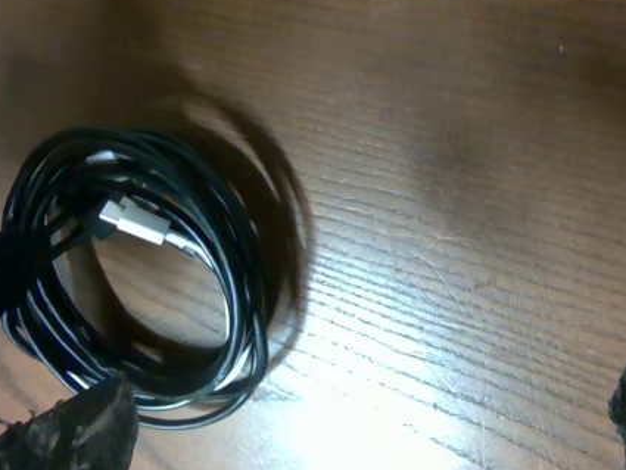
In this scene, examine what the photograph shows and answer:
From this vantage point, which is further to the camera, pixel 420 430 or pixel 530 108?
pixel 420 430

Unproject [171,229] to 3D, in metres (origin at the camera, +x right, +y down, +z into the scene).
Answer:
(-0.058, -0.002, 0.205)

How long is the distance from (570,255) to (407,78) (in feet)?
0.28

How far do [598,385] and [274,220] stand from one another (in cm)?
13.9

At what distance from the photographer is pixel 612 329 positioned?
159 mm

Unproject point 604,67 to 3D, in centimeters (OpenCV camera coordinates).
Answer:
(9.7, -5.6, 14.9)

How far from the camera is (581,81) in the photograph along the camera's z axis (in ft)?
0.50

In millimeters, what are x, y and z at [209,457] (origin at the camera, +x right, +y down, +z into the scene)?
(-48, 106, 231)

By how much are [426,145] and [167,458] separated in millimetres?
194

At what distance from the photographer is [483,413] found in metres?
0.18

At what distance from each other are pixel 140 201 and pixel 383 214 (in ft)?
0.33

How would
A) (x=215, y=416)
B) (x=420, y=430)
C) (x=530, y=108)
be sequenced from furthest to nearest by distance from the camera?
1. (x=215, y=416)
2. (x=420, y=430)
3. (x=530, y=108)

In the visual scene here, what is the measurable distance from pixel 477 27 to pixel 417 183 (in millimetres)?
58

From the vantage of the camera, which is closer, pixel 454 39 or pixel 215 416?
pixel 454 39

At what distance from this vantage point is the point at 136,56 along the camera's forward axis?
21.3 centimetres

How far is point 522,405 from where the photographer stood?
17.5cm

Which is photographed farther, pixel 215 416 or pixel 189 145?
pixel 215 416

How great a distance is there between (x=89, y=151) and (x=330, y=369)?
13.2 cm

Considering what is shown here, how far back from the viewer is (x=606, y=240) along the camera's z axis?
0.16 m

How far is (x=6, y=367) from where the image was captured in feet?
0.88

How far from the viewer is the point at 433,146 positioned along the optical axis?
173mm

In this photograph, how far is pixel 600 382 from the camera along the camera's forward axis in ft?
0.54

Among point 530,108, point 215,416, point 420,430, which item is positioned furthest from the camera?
point 215,416
